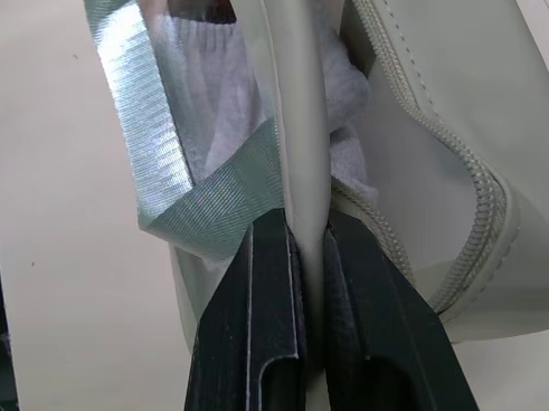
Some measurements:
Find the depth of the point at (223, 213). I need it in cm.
12 centimetres
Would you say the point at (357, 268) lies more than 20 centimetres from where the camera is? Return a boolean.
False
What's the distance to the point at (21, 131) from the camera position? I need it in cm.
23 centimetres
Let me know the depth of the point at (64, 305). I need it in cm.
21 centimetres
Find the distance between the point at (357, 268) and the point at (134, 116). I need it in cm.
12 centimetres
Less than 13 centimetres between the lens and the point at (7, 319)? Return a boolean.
False
